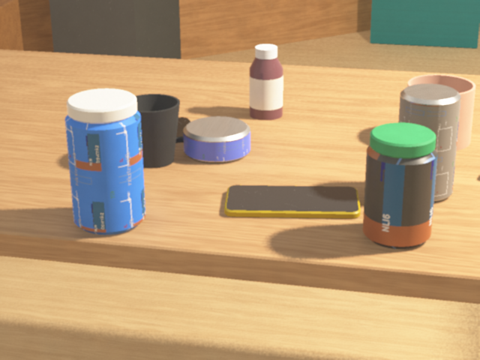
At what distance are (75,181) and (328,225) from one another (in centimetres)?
27.2

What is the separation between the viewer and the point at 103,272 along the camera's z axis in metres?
2.28

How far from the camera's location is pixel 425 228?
96.4 cm

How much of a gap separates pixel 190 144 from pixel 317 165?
0.525 feet

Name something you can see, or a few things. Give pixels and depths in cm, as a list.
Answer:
- phone (292, 202): 105.6 cm

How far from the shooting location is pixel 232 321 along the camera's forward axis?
207.3 centimetres

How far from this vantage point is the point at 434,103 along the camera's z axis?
3.346ft

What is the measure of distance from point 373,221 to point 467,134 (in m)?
0.31

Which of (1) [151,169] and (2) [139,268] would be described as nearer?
(2) [139,268]

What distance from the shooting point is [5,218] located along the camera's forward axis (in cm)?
104.3

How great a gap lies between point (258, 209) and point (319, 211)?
6.7cm

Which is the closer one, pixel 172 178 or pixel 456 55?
pixel 172 178

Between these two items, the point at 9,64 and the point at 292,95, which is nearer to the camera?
the point at 292,95

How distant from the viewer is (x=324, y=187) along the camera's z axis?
3.581ft

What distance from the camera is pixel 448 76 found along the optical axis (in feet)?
4.11

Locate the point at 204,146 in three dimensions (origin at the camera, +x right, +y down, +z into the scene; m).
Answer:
(-0.044, -0.041, 1.171)

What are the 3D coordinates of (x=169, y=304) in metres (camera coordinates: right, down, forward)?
(-0.159, 0.279, 2.142)

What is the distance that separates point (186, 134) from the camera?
118.7cm
